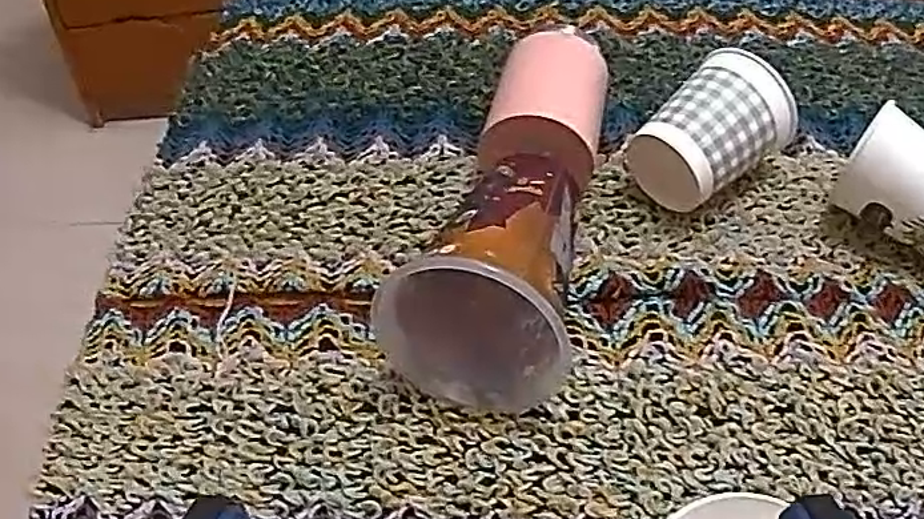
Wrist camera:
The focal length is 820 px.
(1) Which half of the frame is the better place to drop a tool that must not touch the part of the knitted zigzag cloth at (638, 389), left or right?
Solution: Left.
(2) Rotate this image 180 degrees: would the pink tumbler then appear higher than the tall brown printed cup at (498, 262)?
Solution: No.
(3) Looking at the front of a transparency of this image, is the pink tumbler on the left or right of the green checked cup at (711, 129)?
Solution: Left.
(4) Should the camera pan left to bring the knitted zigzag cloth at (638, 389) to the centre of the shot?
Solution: No.
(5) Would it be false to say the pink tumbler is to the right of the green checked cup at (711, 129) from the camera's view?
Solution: Yes.
